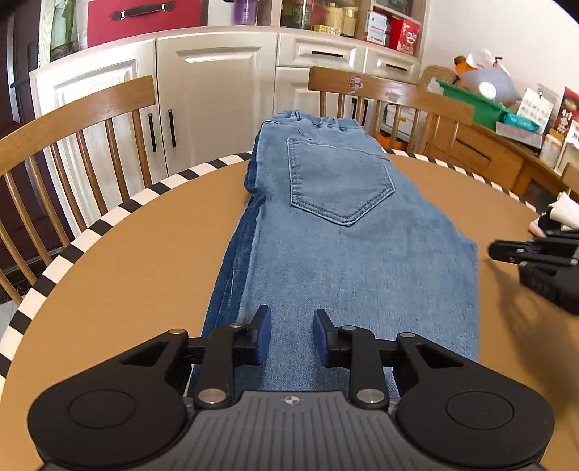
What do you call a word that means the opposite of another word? It is called an antonym.
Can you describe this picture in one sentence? A piece of blue fabric with a pocket lies on a tan table with a black-and-white checked edge, with wooden chairs and white cabinets behind it and black gripper parts in the foreground.
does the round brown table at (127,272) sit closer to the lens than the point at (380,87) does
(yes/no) yes
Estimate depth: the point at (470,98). 64.4 cm
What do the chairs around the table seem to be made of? Wood
